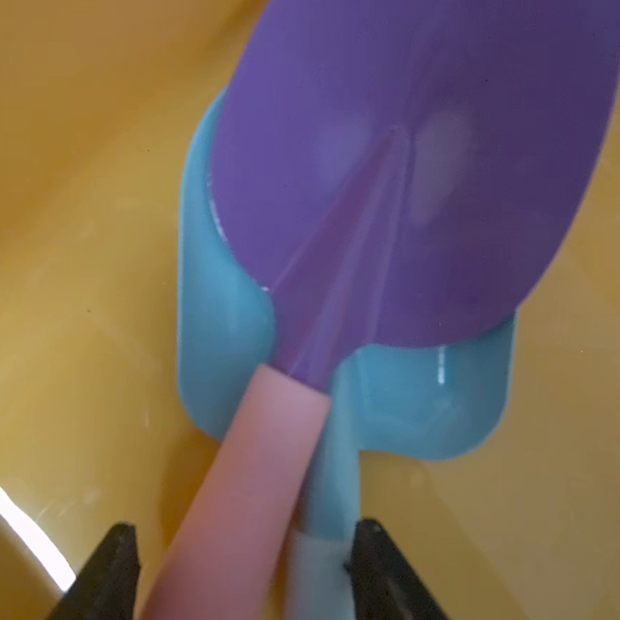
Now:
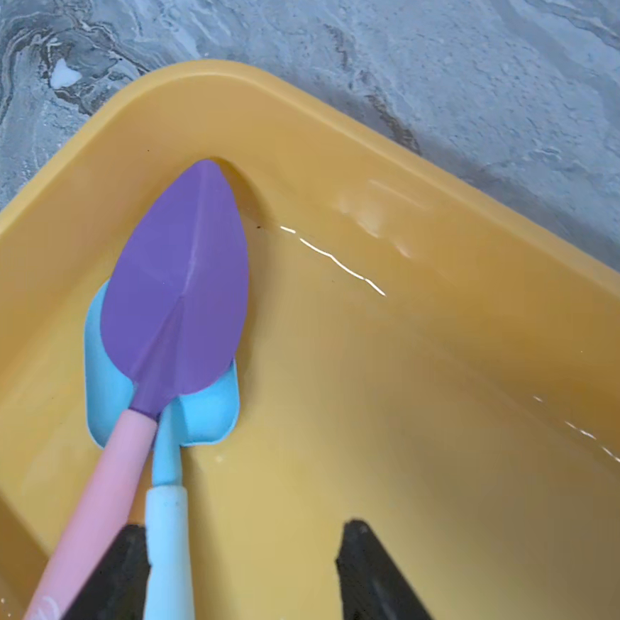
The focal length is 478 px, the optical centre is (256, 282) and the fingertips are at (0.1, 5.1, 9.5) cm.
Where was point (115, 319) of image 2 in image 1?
[247, 153]
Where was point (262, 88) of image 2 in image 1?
out of view
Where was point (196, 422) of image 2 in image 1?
[394, 406]
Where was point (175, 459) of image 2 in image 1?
[352, 478]
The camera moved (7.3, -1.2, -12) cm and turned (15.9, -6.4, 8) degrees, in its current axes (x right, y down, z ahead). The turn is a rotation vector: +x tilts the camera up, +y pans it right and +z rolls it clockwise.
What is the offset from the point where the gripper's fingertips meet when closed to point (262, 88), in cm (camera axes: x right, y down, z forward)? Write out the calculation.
Match in image 1: out of view, so can't triangulate
Depth by eye ≈ 19.0 cm
Right of the camera ≈ 0.3 cm
Down from the camera ≈ -7.2 cm
Offset = (right, down, depth) - fingertips = (0.3, -7.2, 19.0) - (0.1, 5.1, 9.5) = (0.2, -12.3, 9.5) cm
Between the fingers? no
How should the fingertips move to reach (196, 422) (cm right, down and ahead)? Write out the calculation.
Match in image 1: (394, 406)
Lens distortion: small
Without the rotation = (394, 406) rotated by (-15.9, 6.4, -8) degrees = (504, 543)
Disparity in x = 504 - 196 = 308 px
Pixels from centre = 504 - 256 = 248 px
Depth = (focal length × move right - pixels from centre × move ahead) / disparity = (478 × 7.3 - 248 × (-12)) / 308 = (3489.4 - (-2976)) / 308 = 6465.4 / 308 = 21.0 cm
Right of the camera ≈ -2.6 cm
Down from the camera ≈ 5.7 cm
Offset = (right, down, depth) - fingertips = (-2.6, 5.7, 21.0) - (0.1, 5.1, 9.5) = (-2.7, 0.6, 11.5) cm
Between the fingers? no
